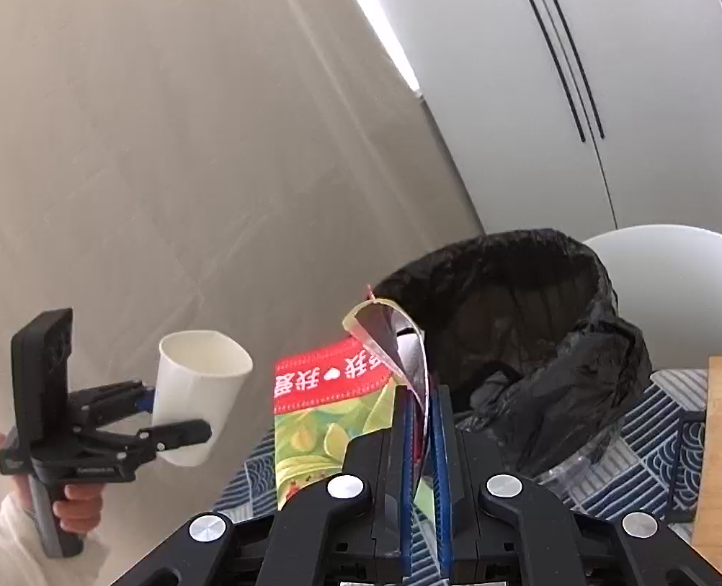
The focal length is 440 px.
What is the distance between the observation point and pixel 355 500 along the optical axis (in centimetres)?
7.5

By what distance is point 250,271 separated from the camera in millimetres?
909

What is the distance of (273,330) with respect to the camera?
942mm

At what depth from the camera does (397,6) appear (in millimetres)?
1170

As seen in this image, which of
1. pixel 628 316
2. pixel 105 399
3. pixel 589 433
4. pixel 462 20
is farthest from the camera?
pixel 462 20

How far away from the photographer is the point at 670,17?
77.3 centimetres

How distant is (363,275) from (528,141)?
0.688 m

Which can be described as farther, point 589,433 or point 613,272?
point 613,272

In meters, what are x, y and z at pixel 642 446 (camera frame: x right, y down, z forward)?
(0.270, 0.153, 0.350)

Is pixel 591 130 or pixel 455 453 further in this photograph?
pixel 591 130

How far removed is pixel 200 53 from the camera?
0.809 meters

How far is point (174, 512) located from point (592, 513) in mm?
735

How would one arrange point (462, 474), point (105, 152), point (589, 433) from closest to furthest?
point (462, 474) < point (589, 433) < point (105, 152)

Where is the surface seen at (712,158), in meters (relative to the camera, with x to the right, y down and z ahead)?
(1.010, -0.399, 0.949)

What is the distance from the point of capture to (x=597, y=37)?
3.061ft

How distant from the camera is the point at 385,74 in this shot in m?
1.249

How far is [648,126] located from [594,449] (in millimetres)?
1127

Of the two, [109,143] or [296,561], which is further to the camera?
[109,143]

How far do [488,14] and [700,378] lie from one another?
44.69 inches

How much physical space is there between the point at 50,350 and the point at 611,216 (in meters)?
1.496

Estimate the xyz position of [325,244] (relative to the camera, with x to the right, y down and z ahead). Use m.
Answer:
(-0.086, -0.116, 1.058)

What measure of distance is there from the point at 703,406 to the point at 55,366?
1.871 ft

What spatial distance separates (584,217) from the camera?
1.346 metres
